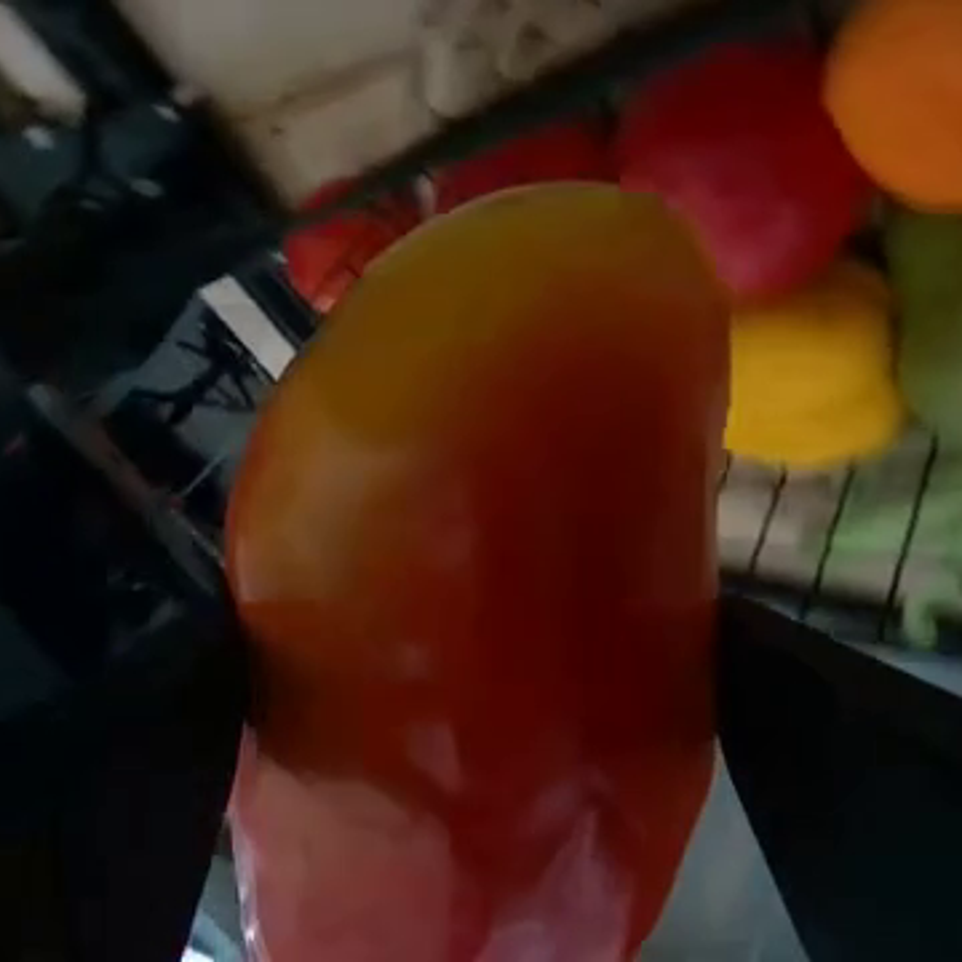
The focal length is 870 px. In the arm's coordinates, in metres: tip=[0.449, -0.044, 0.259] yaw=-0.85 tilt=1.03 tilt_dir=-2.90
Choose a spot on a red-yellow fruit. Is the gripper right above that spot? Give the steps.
Red-yellow fruit: pixel (485, 535)
Going straight down, the gripper lands at: (491, 640)
Offset right in the image ≈ -0.005 m
Offset up in the image ≈ 0.029 m
Image right, in the arm's axes = (cos(yaw), sin(yaw)) = (cos(-0.85), sin(-0.85)) = (0.660, -0.751)
Image up, in the arm's axes = (-sin(yaw), cos(yaw)) = (0.751, 0.660)
Move = offset right · image right + offset up · image up = -0.005 · (0.660, -0.751) + 0.029 · (0.751, 0.660) = (0.018, 0.023) m
New position = tip + move = (0.449, -0.044) + (0.018, 0.023) = (0.467, -0.021) m
Length of the move = √(0.018² + 0.023²) = 0.029 m
Lined up (within 0.02 m)? 0.029 ≥ 0.02, so no
